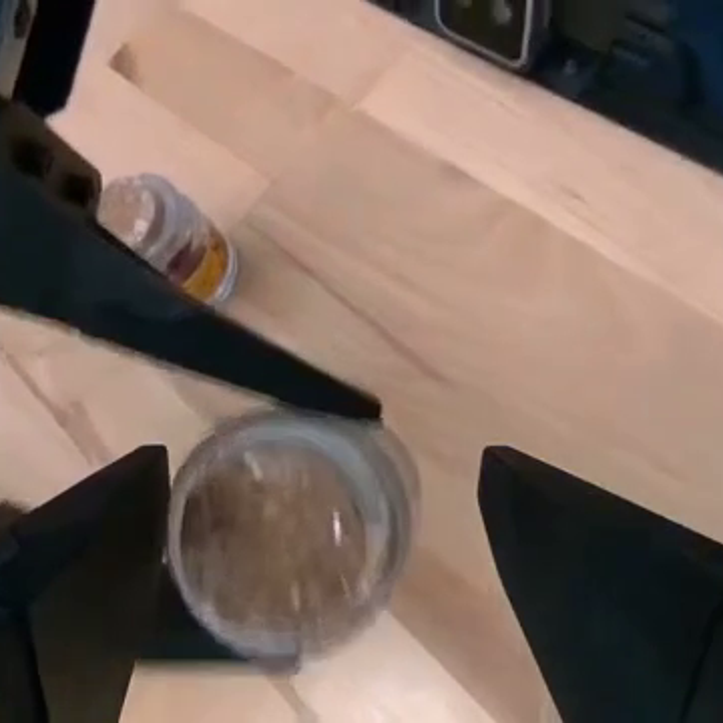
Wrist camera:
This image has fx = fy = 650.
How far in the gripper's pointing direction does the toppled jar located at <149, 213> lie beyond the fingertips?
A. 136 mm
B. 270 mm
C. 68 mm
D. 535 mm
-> A.
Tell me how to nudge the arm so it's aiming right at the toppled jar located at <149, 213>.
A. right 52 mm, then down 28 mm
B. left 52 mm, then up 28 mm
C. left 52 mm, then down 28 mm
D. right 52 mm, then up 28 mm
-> B.
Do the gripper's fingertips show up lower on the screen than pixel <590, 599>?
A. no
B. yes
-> A.
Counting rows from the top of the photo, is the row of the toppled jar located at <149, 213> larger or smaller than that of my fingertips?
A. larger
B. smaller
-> B.
